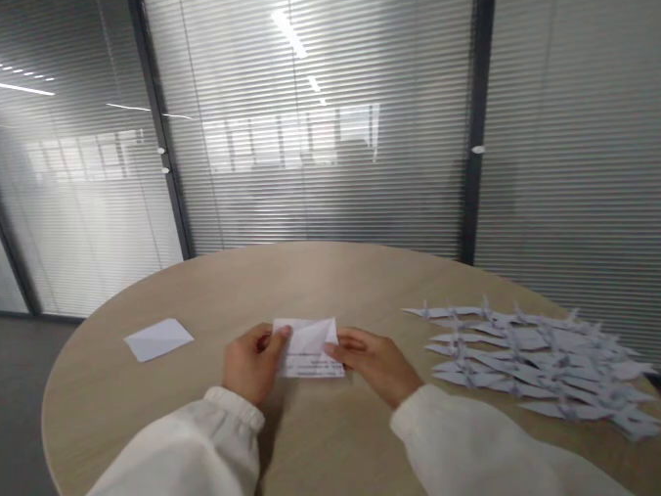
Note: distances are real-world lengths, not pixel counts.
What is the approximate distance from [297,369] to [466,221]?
38.75 inches

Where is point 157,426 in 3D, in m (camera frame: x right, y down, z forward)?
(-0.162, 0.221, 0.302)

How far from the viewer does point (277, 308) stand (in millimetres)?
633

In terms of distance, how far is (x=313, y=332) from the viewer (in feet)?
1.439

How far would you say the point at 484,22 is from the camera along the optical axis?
85.8 cm

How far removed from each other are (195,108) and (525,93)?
1.090m

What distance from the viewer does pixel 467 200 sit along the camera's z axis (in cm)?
118.0

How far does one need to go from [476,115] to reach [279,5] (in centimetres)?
79.5

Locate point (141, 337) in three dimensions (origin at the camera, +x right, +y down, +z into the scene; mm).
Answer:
(-312, 200, 501)

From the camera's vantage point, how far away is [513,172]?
1129 mm

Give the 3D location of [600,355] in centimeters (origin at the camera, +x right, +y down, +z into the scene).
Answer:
(32.9, 17.2, 53.1)

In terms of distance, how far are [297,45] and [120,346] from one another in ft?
4.087

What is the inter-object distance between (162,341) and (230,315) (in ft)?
0.426

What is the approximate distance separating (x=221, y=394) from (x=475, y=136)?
1138 mm

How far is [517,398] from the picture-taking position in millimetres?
455

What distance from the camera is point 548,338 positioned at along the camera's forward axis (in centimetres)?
56.5

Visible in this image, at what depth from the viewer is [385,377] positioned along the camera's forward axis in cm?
38.6

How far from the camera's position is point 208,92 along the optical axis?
98.8 centimetres
